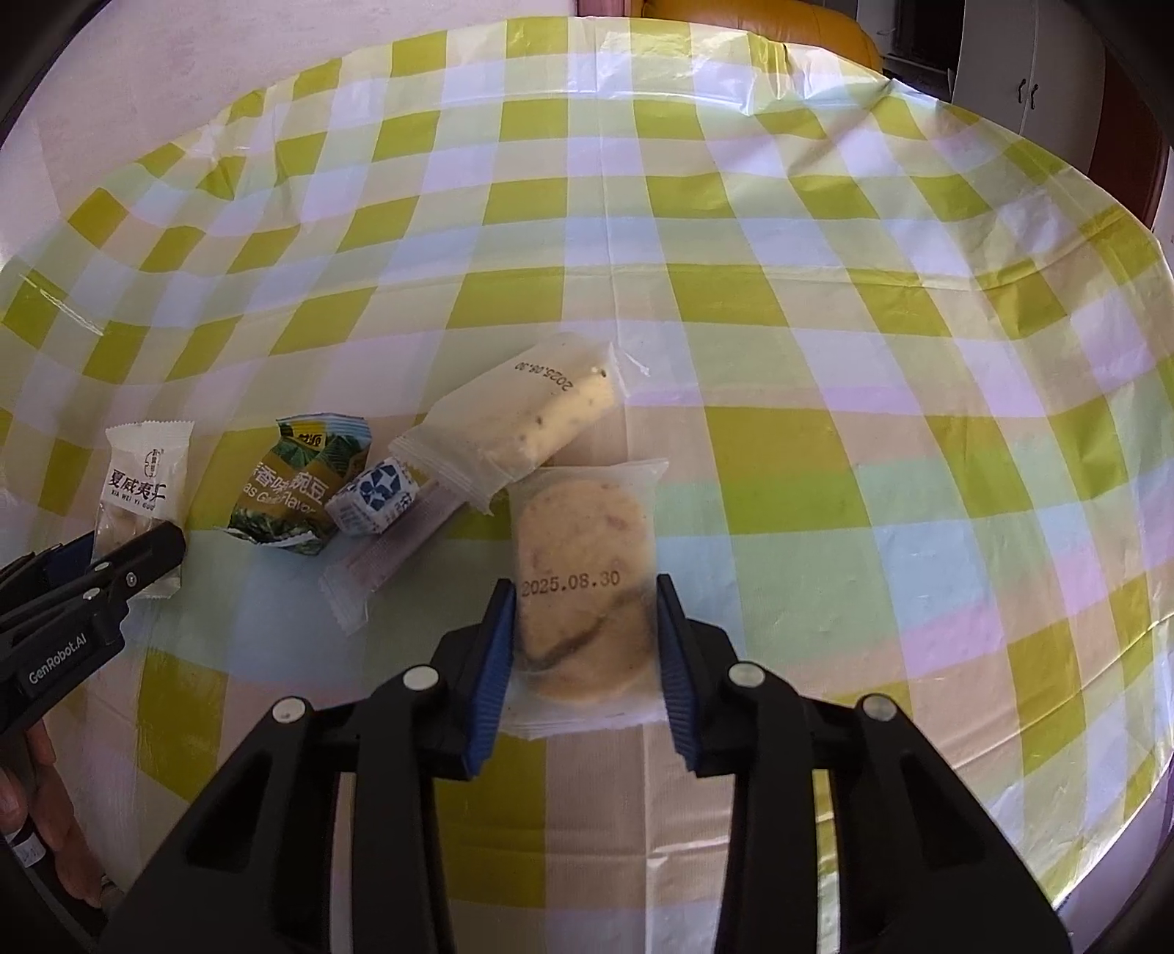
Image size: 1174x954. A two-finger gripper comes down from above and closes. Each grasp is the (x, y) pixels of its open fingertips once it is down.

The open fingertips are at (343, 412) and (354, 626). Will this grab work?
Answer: Yes

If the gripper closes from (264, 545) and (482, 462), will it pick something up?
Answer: No

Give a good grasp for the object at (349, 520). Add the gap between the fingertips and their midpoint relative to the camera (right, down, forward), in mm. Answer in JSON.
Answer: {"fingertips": [[437, 391], [502, 597]], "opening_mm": 87, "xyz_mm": [-40, -2, 143]}

